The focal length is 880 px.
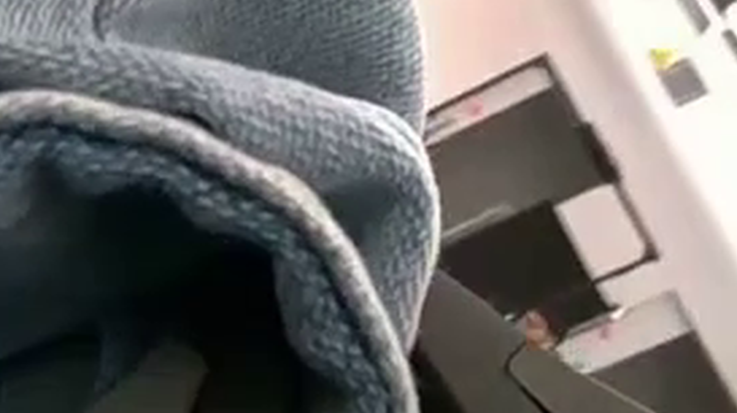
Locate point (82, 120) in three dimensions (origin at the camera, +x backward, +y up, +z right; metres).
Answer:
(-0.072, 0.007, -0.024)

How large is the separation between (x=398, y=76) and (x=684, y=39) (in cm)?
418.5

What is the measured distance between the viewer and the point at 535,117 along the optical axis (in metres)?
3.987

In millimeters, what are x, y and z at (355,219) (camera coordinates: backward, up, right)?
(-85, -1, -2)

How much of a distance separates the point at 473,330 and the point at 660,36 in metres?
4.185

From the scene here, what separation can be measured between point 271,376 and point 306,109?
0.026 meters

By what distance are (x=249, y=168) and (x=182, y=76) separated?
0.47 inches

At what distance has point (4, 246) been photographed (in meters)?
0.084

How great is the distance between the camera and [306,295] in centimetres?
7.7

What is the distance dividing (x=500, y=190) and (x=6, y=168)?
12.983 ft

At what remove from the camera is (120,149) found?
2.87 inches

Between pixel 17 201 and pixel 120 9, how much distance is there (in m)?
0.026

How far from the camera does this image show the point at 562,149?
398.3 cm

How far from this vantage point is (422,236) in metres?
0.087

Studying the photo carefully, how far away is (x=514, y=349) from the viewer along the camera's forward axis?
7.5 cm

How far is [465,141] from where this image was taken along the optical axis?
3985mm

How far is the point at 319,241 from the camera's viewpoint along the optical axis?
0.077 meters

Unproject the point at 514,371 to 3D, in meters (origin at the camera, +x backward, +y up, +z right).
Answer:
(-0.072, -0.012, 0.011)
